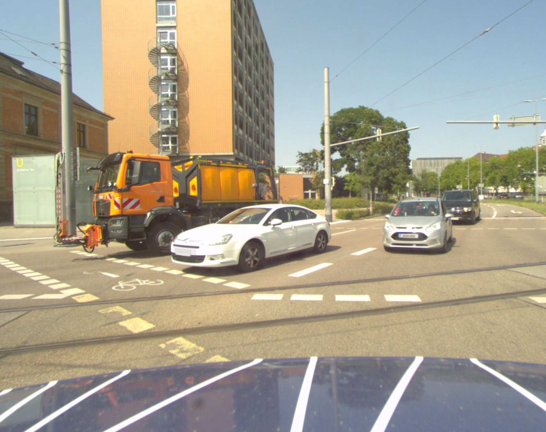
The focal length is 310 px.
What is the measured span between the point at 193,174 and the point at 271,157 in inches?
2674

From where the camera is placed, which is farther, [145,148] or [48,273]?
[145,148]

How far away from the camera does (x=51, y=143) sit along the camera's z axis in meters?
29.1

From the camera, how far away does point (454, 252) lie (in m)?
9.31

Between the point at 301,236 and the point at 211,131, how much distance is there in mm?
39027

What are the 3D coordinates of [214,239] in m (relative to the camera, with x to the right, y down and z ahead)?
(-1.16, 0.48, 6.77)

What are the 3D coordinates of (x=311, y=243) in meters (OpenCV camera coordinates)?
(1.12, 0.73, 8.41)

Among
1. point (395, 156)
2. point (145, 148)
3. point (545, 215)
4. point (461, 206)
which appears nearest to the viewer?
point (461, 206)

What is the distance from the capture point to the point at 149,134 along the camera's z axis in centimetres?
4517

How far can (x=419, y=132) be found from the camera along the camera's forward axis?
18.1m

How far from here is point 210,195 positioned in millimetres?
10742

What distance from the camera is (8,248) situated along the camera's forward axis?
45.3 feet

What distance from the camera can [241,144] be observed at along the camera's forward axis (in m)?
48.1

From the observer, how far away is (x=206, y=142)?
44.0m

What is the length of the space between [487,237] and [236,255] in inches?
456

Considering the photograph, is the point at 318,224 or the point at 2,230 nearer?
the point at 318,224

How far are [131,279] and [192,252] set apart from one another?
76.1 inches

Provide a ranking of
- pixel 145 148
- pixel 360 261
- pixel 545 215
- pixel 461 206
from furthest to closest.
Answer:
pixel 145 148 → pixel 545 215 → pixel 461 206 → pixel 360 261

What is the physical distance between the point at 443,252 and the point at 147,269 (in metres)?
7.98

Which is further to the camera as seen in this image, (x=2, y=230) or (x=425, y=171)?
(x=425, y=171)

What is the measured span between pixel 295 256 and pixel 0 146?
88.4ft

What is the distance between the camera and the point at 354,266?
803cm

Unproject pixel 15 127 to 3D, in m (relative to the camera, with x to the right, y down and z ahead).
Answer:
(-19.09, -6.79, 26.21)
